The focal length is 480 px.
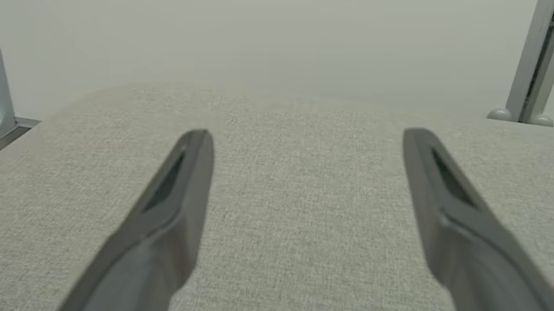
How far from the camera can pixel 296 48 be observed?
2.630 ft

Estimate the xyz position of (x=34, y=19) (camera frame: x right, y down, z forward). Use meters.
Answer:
(-0.435, -0.245, 0.874)

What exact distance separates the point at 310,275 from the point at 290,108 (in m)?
0.225

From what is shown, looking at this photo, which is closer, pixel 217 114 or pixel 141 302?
pixel 141 302

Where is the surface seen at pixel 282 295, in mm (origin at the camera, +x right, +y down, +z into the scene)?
(4, 74, 262)

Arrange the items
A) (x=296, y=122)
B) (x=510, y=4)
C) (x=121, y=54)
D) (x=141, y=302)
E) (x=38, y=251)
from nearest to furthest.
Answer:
(x=141, y=302) → (x=38, y=251) → (x=296, y=122) → (x=510, y=4) → (x=121, y=54)

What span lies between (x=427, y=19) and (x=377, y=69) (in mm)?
116

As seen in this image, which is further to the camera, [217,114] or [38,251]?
[217,114]

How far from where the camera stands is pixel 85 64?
0.902 m

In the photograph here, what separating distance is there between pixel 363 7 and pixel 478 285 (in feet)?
2.400

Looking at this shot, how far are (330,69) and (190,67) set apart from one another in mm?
250

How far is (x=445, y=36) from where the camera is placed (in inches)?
29.23

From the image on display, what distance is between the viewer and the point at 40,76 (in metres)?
0.939

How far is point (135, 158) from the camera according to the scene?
378mm

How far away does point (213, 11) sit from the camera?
0.799m

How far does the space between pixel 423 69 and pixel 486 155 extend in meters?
0.410

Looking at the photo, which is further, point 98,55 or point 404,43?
point 98,55

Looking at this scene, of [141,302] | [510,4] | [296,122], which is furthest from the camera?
[510,4]

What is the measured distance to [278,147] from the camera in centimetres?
39.4

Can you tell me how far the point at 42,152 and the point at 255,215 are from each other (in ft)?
0.627

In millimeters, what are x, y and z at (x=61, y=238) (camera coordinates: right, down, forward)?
(-128, 49, 302)

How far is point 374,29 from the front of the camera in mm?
760

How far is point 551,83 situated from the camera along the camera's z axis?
0.745 metres
